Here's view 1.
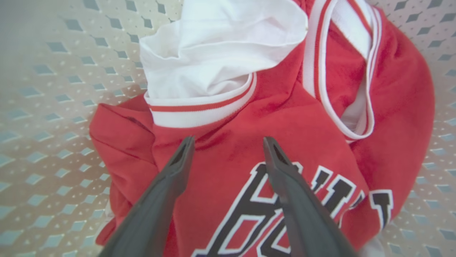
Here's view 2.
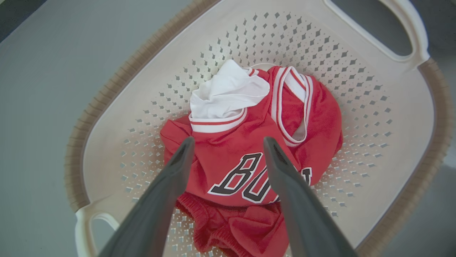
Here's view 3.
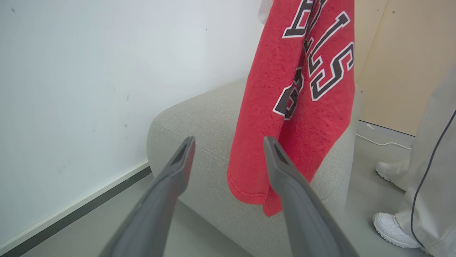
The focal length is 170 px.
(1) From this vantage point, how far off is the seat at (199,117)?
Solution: 18.1in
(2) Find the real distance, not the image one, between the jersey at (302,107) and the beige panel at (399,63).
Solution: 62.0in
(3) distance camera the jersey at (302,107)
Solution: 7.8in
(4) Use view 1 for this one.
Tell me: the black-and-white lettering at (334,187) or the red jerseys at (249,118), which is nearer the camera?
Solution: the black-and-white lettering
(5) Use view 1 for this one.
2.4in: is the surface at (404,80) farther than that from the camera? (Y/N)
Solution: Y
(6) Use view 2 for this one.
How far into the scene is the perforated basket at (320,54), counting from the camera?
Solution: 8.0in
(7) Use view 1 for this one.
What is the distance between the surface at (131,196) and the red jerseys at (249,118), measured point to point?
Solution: 3.5in
